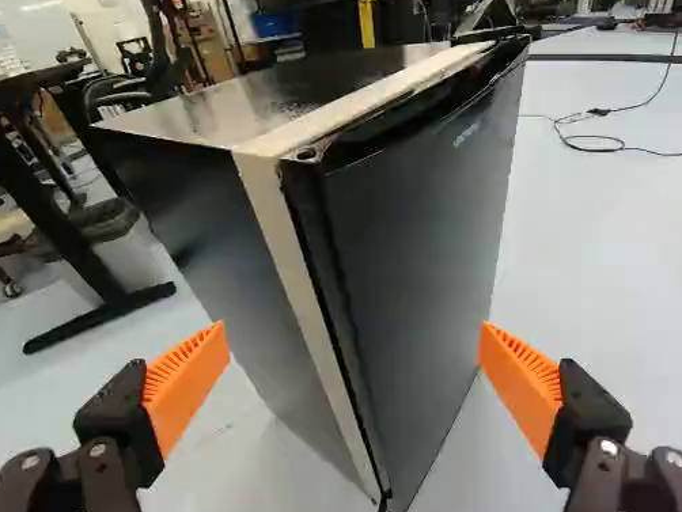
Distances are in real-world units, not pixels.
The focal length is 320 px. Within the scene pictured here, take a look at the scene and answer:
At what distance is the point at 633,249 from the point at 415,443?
3.913 ft

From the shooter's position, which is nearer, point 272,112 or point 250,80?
point 272,112

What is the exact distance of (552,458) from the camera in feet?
0.37

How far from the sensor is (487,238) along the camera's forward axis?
569 mm

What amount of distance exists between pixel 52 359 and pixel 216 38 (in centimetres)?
450.8

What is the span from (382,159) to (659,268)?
4.486 ft

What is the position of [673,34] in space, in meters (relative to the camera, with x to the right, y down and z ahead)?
(4.141, -2.768, 3.710)

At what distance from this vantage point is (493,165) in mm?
482

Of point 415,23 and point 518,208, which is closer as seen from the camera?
point 518,208

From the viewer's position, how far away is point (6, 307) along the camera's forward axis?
5.071ft

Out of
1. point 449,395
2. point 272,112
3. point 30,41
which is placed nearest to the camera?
point 272,112

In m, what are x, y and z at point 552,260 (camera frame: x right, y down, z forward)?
(0.803, 0.016, 1.193)

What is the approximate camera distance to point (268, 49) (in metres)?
4.62

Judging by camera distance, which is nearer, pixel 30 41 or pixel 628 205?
pixel 628 205

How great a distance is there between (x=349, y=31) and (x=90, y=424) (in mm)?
4429

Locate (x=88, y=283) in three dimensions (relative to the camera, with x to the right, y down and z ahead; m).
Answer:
(-0.936, 0.102, 1.245)

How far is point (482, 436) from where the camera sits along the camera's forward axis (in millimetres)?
758

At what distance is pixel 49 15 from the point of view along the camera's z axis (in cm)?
326.7

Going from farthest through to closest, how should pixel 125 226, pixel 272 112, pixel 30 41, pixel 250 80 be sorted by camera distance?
pixel 30 41, pixel 125 226, pixel 250 80, pixel 272 112

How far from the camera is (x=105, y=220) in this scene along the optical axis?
127.6 centimetres

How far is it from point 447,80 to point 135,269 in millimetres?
1433

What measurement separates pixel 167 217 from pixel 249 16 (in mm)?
4897

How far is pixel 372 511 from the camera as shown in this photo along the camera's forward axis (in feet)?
2.24
